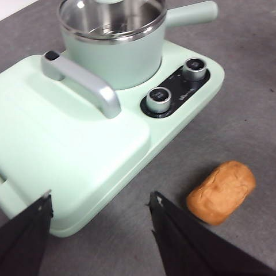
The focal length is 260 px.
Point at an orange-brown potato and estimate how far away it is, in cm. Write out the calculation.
Location: (222, 193)
Edge pixels: (197, 216), (247, 166)
Size in pixels = sqrt((247 - 197)**2 + (216 - 166)**2) = 71 px
Actual size ~ 9.2 cm
Distance = focal length * actual size / size in pixels = 260 * 9.2 / 71 = 33.7 cm
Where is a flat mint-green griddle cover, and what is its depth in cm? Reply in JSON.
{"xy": [48, 129], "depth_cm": 32.8}
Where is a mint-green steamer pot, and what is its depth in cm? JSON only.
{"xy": [113, 53], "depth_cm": 35.3}
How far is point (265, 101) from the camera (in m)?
0.43
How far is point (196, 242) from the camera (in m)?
0.08
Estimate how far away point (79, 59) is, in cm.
38.3
